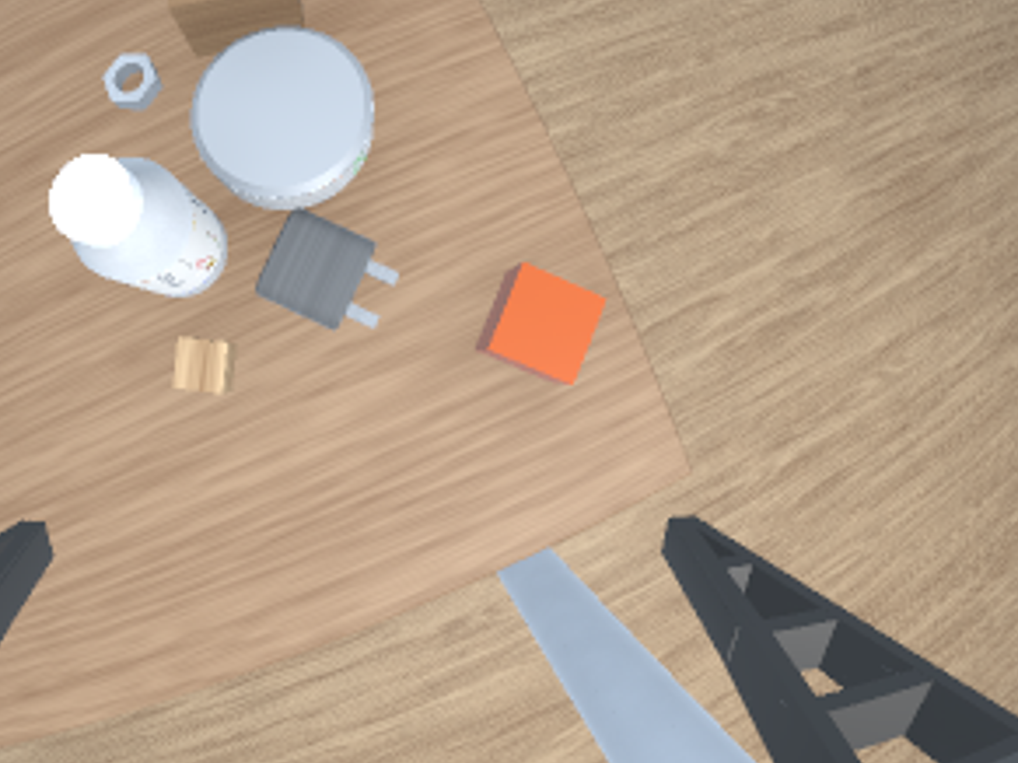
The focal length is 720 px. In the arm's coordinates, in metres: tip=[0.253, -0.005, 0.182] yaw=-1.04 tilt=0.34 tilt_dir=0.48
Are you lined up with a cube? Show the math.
Cube: at (204, 365)
Spot straight below the gripper: (364, 416)
Error right in the picture ~ -0.072 m
Error up in the picture ~ 0.025 m
Picture right, in the arm's axes = (cos(yaw), sin(yaw)) = (cos(-1.04), sin(-1.04)) = (0.506, -0.862)
Picture up, in the arm's axes = (-sin(yaw), cos(yaw)) = (0.862, 0.506)
Move = error right * picture right + error up * picture up = -0.072 * (0.506, -0.862) + 0.025 * (0.862, 0.506) = (-0.015, 0.075) m
Target = tip + move = (0.253, -0.005) + (-0.015, 0.075) = (0.238, 0.070) m
Length of the move = sqrt((-0.015)**2 + 0.075**2) = 0.076 m
Lined up (within 0.02 m)? 0.076 >= 0.02, so no
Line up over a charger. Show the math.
Charger: at (320, 271)
Spot straight below the gripper: (364, 416)
Error right in the picture ~ -0.018 m
Error up in the picture ~ 0.068 m
Picture right, in the arm's axes = (cos(yaw), sin(yaw)) = (cos(-1.04), sin(-1.04)) = (0.506, -0.862)
Picture up, in the arm's axes = (-sin(yaw), cos(yaw)) = (0.862, 0.506)
Move = error right * picture right + error up * picture up = -0.018 * (0.506, -0.862) + 0.068 * (0.862, 0.506) = (0.050, 0.050) m
Target = tip + move = (0.253, -0.005) + (0.050, 0.050) = (0.303, 0.045) m
Length of the move = sqrt(0.050**2 + 0.050**2) = 0.071 m
Lined up to begin with (within 0.02 m)? 0.071 >= 0.02, so no
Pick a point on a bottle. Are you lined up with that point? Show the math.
Bottle: at (138, 225)
Spot straight below the gripper: (364, 416)
Error right in the picture ~ -0.077 m
Error up in the picture ~ 0.075 m
Picture right, in the arm's axes = (cos(yaw), sin(yaw)) = (cos(-1.04), sin(-1.04)) = (0.506, -0.862)
Picture up, in the arm's axes = (-sin(yaw), cos(yaw)) = (0.862, 0.506)
Move = error right * picture right + error up * picture up = -0.077 * (0.506, -0.862) + 0.075 * (0.862, 0.506) = (0.026, 0.104) m
Target = tip + move = (0.253, -0.005) + (0.026, 0.104) = (0.279, 0.099) m
Length of the move = sqrt(0.026**2 + 0.104**2) = 0.107 m
Lined up (within 0.02 m)? 0.107 >= 0.02, so no
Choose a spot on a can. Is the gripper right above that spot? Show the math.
Can: at (285, 117)
Spot straight below the gripper: (364, 416)
Error right in the picture ~ -0.035 m
Error up in the picture ~ 0.136 m
Picture right, in the arm's axes = (cos(yaw), sin(yaw)) = (cos(-1.04), sin(-1.04)) = (0.506, -0.862)
Picture up, in the arm's axes = (-sin(yaw), cos(yaw)) = (0.862, 0.506)
Move = error right * picture right + error up * picture up = -0.035 * (0.506, -0.862) + 0.136 * (0.862, 0.506) = (0.100, 0.099) m
Target = tip + move = (0.253, -0.005) + (0.100, 0.099) = (0.353, 0.094) m
Length of the move = sqrt(0.100**2 + 0.099**2) = 0.141 m
Lined up (within 0.02 m)? 0.141 >= 0.02, so no
